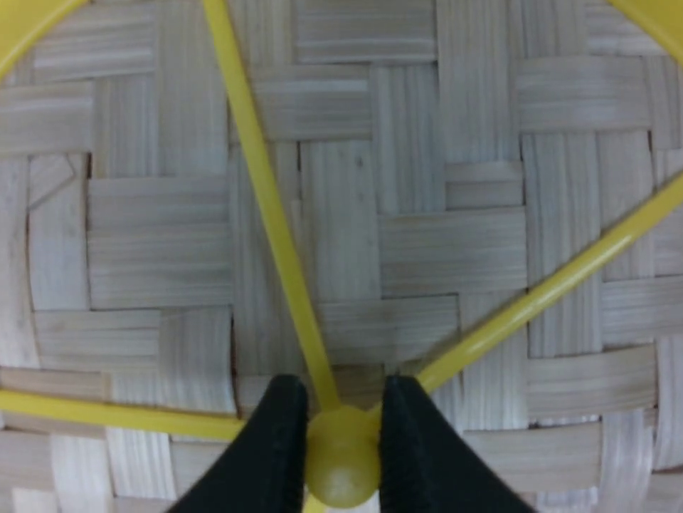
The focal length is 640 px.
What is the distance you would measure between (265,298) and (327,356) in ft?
0.061

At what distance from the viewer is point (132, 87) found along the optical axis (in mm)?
144

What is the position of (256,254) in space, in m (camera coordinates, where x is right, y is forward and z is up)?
(-0.019, 0.140, 0.000)

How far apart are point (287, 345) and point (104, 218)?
0.049 m

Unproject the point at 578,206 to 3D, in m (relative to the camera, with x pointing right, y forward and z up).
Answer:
(0.051, 0.141, 0.011)

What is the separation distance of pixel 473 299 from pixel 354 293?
0.026m

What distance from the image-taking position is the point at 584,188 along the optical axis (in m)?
0.142

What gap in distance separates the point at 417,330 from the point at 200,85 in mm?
72

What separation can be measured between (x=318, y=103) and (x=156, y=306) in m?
0.057

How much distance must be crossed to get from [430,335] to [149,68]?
86 millimetres

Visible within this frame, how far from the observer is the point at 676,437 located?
14.0 cm

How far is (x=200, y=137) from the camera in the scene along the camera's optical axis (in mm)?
141

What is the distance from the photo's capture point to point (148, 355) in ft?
0.459

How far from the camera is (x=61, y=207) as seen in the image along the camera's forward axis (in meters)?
0.141

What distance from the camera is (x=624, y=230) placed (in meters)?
0.141

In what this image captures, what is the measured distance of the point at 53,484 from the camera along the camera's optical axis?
14.1 centimetres

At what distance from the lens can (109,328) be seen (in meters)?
0.140

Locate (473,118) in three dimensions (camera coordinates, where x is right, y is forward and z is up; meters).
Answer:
(0.029, 0.142, 0.030)
